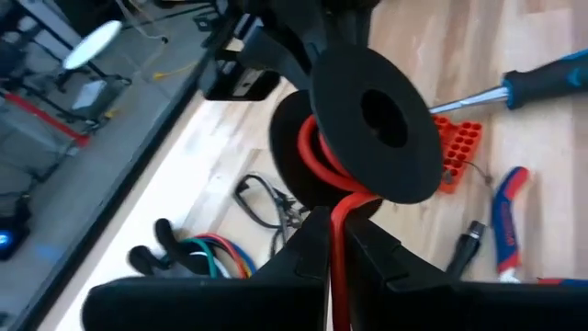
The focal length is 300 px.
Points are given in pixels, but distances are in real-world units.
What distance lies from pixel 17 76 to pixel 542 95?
4.11 m

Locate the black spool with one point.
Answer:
(372, 124)

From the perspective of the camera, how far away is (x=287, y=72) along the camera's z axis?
0.549 feet

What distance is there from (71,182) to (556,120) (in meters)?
2.97

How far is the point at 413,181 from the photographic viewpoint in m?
0.11

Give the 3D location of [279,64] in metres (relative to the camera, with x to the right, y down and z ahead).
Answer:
(-0.010, -0.058, 0.167)

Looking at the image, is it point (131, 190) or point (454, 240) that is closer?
point (454, 240)

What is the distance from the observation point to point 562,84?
23.0 cm

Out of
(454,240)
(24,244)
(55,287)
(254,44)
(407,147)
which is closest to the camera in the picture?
(407,147)

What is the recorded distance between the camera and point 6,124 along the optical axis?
2787 mm

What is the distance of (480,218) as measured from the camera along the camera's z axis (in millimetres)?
224

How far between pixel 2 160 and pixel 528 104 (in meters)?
3.77

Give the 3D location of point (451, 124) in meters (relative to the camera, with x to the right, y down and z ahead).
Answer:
(0.140, -0.040, 0.268)

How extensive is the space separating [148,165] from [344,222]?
17.54 inches

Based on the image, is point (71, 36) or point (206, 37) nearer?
point (206, 37)

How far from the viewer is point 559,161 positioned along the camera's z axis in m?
0.22

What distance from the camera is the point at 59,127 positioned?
267.7 cm

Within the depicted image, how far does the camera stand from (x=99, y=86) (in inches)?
110.56
